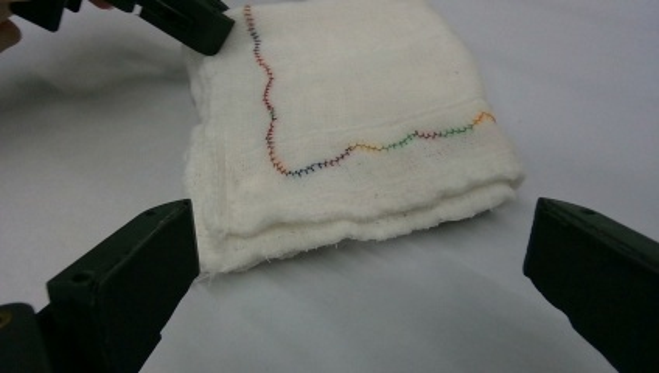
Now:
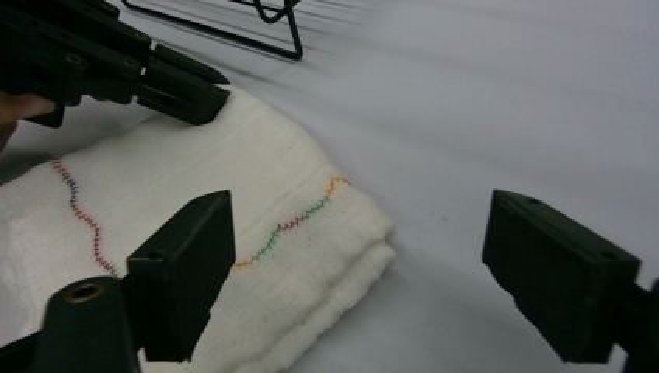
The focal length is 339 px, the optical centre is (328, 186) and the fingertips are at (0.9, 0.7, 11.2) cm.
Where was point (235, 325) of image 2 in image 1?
[350, 189]
